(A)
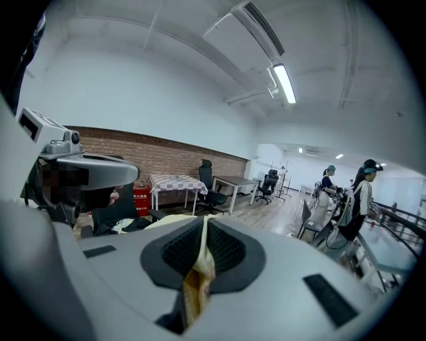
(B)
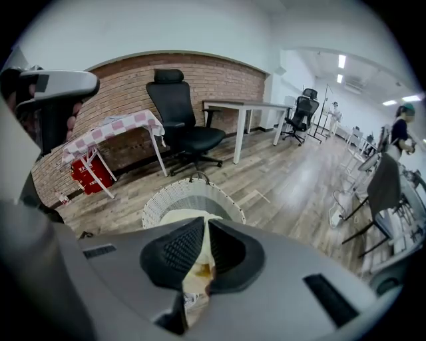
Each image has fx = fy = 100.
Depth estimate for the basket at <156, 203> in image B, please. Roughly 0.49 m
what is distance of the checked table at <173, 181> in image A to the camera Roughly 1.52 m
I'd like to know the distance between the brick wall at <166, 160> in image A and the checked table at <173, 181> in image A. Roughly 0.56 m
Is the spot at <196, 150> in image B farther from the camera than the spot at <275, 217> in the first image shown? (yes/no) No
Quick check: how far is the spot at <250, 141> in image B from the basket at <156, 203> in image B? Roughly 1.87 m
